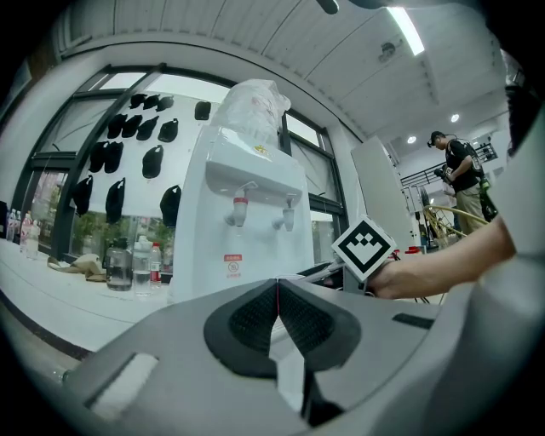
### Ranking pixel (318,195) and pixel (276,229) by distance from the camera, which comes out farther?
pixel (318,195)

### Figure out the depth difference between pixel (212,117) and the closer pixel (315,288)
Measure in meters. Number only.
0.857

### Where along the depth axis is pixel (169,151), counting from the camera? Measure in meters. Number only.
0.719

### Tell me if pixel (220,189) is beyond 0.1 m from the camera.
Yes.

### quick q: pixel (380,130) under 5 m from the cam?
Yes.

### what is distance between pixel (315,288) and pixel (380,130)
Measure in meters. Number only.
3.580

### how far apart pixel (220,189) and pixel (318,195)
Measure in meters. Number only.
1.309

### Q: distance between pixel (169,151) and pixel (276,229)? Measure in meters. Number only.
1.013

